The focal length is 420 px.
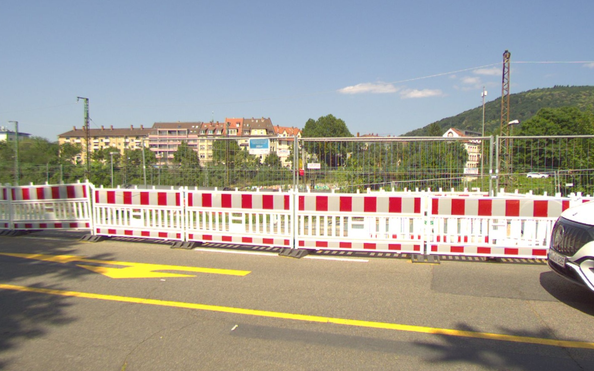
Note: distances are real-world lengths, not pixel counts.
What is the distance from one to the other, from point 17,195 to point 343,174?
21.4 meters

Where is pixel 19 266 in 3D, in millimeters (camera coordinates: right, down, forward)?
(-4223, 1192, 6227)

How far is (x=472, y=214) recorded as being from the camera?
271 inches

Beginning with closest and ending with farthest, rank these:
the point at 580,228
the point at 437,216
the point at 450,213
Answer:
1. the point at 580,228
2. the point at 450,213
3. the point at 437,216

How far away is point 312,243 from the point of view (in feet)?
23.1

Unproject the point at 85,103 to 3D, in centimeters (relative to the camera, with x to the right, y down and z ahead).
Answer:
(-2695, -1010, 5269)

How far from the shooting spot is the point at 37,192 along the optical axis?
8.68 m

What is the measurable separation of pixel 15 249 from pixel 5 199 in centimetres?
209

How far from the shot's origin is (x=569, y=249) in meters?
4.70

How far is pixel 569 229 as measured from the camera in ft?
15.5

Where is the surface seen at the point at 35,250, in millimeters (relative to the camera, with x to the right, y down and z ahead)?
(-4709, 1135, 7376)

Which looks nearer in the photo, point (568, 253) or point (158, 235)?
point (568, 253)

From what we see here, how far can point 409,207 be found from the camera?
22.1ft

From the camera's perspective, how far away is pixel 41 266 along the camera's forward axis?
6.30 metres

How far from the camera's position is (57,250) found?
7326mm

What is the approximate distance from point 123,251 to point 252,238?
2.33 m

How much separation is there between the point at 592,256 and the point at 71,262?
697 cm

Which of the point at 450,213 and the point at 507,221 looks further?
the point at 507,221

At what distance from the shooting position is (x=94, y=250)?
7.44 meters

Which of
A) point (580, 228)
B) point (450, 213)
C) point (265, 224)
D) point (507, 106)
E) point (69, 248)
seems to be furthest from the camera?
point (507, 106)

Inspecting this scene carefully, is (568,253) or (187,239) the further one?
(187,239)

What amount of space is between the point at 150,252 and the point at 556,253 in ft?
20.3

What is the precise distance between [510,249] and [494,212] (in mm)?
601
